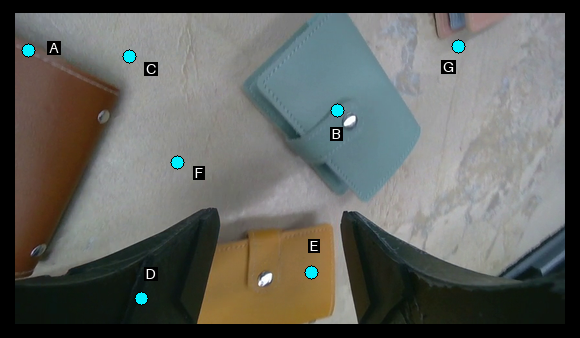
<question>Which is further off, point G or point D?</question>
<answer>point G</answer>
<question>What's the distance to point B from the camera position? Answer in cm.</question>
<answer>about 15.7 centimeters</answer>
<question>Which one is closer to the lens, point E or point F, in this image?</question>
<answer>point F</answer>
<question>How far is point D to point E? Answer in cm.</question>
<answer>about 13.5 centimeters</answer>
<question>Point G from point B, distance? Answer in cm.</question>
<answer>about 14.2 centimeters</answer>
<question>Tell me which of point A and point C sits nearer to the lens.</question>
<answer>point A</answer>
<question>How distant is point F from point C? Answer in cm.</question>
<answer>about 6.0 centimeters</answer>
